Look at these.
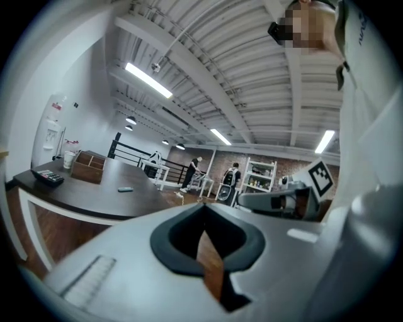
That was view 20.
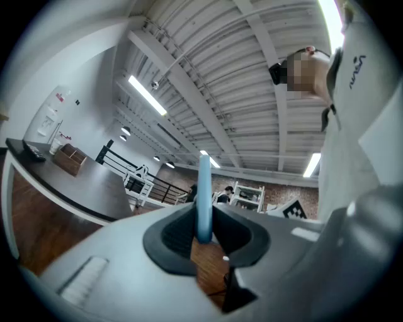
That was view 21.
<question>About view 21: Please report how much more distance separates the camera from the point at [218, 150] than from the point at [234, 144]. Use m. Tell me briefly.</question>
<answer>About 0.60 metres further away.</answer>
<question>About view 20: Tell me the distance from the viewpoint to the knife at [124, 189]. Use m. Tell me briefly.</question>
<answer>0.45 metres from the camera.</answer>
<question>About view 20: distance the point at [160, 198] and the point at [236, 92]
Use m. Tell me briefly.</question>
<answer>Close to 2.46 metres.</answer>
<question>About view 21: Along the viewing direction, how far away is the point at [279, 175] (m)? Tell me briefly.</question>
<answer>It's about 2.92 metres away.</answer>
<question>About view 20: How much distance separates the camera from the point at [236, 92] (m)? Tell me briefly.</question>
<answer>1.86 metres, roughly.</answer>
